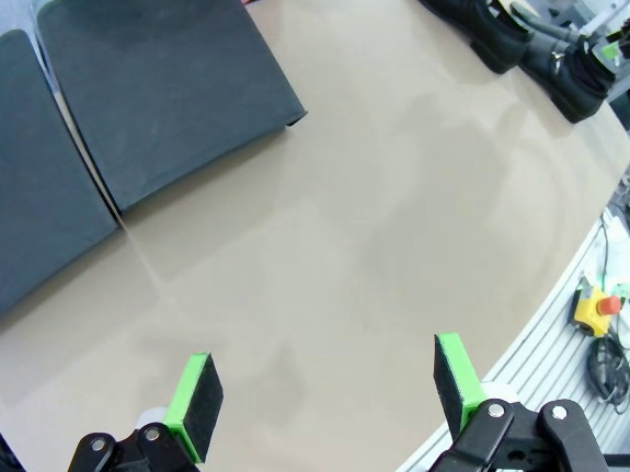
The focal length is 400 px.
(1) Calculate the distance from point (602,287) to point (228,145). [millimeters]
Solution: 798 millimetres
(2) Estimate the camera's range to point (228,145). [millimeters]
Solution: 372 millimetres
(3) How far away from the viewer does point (602,287) sit? [millimeters]
Solution: 695 millimetres
(4) How far do you reckon point (528,188) is from point (95,39)? [millimeters]
Solution: 603 millimetres
